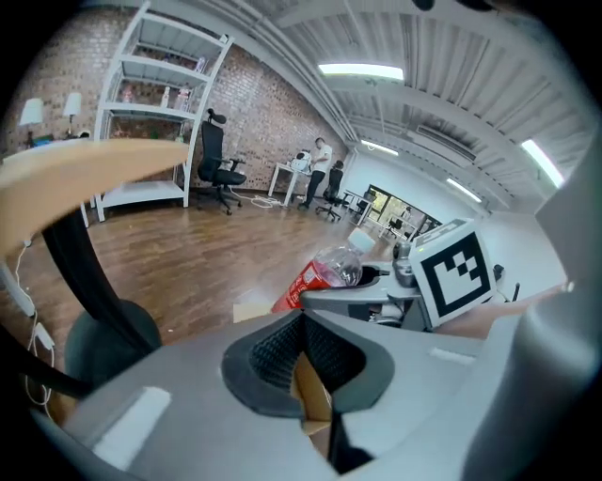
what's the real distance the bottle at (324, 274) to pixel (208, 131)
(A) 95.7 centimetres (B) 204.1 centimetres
B
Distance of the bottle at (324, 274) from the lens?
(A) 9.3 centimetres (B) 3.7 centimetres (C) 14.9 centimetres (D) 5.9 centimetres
C
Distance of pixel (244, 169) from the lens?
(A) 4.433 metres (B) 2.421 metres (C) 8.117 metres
B
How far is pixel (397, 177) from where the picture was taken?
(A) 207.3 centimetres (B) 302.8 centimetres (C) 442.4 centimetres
C
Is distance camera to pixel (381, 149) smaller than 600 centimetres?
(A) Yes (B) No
A
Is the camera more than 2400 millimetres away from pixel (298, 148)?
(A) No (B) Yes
B
